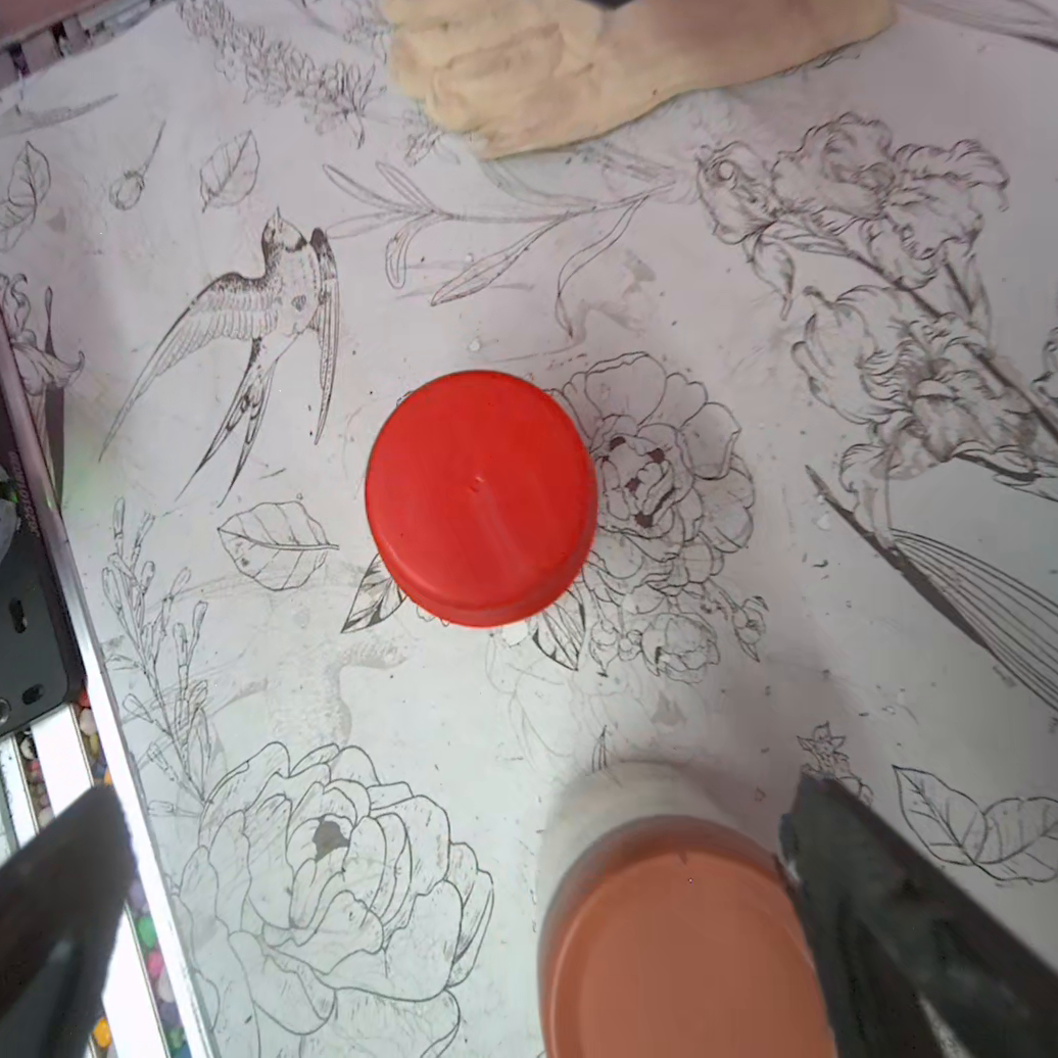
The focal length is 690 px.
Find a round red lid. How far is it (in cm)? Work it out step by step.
Position in the image: (478, 468)
Edges: (374, 536), (589, 460)
Span in the image = √((589 - 374)² + (536 - 460)²) = 228 px
Real span ≈ 6.4 cm
Depth = focal length · real span / span in the image = 690 · 6.4 / 228 = 19.4 cm
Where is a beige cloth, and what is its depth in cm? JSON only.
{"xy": [532, 68], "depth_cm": 36.0}
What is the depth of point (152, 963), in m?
0.295
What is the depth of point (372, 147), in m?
0.374
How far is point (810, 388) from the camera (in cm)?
31.9
